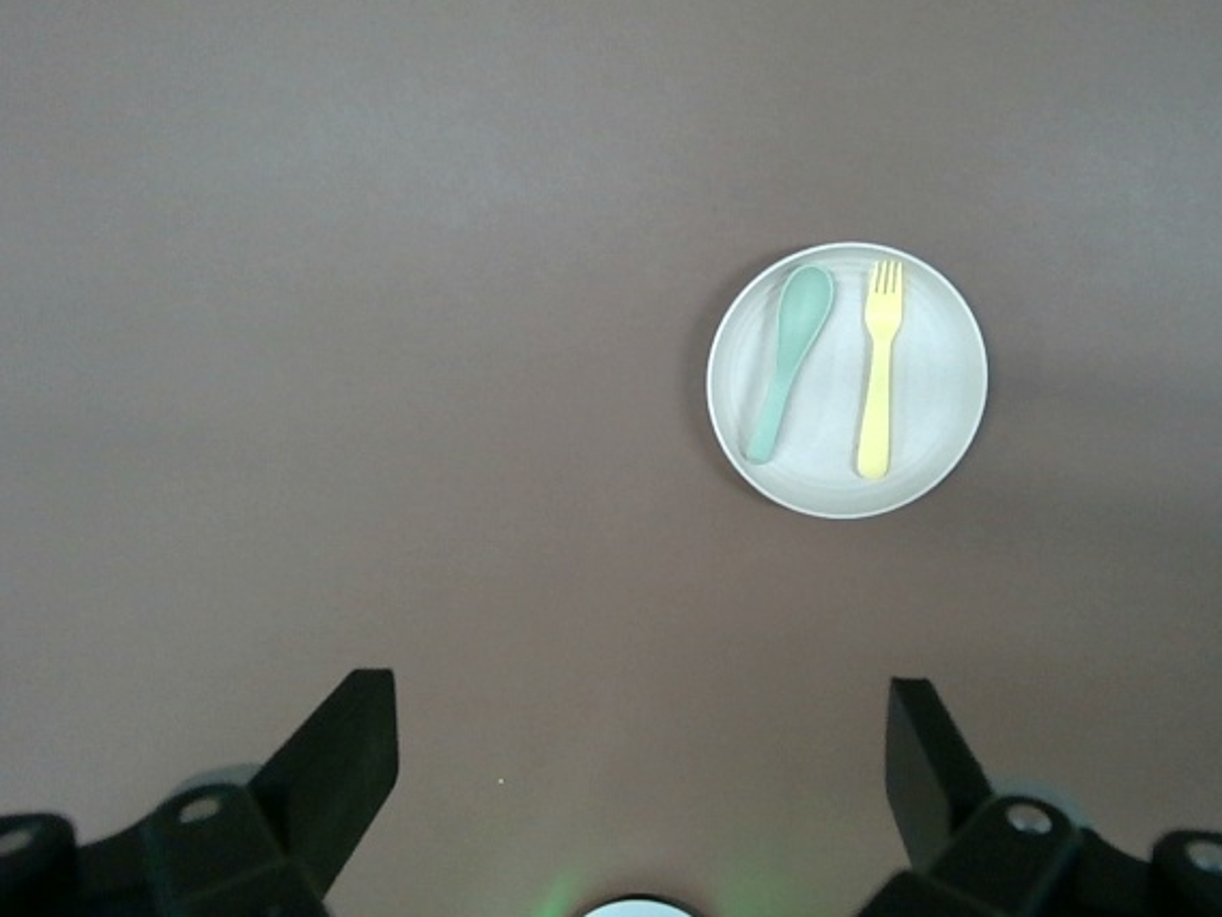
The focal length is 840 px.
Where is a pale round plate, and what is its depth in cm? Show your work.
Location: (939, 373)
Opposite edges: (708, 381), (986, 381)
Size in the image = 986 − 708 = 278 px
True size ≈ 20.1 cm
Distance from the camera = focal length × true size ÷ size in the image = 840 × 20.1 ÷ 278 = 60.7 cm
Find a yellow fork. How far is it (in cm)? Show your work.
Location: (887, 276)
Opposite edges: (874, 479), (886, 262)
Size in the image = √((886 − 874)² + (479 − 262)²) = 217 px
True size ≈ 16.0 cm
Distance from the camera = focal length × true size ÷ size in the image = 840 × 16.0 ÷ 217 = 61.9 cm
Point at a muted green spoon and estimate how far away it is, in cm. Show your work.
Location: (805, 302)
Opposite edges: (766, 461), (815, 265)
Size in the image = √((815 − 766)² + (461 − 265)²) = 202 px
True size ≈ 14.7 cm
Distance from the camera = focal length × true size ÷ size in the image = 840 × 14.7 ÷ 202 = 61.1 cm
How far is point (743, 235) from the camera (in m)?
0.603
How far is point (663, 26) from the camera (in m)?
0.575
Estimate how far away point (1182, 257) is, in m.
0.600
